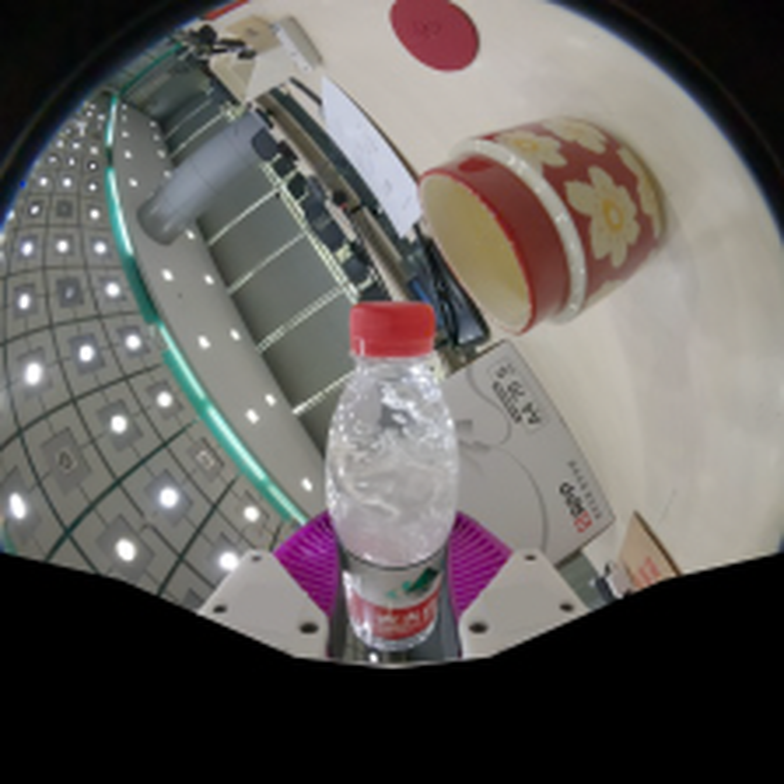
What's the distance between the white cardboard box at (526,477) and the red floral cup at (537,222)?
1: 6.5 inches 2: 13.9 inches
2
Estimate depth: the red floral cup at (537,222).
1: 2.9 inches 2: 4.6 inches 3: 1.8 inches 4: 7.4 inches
1
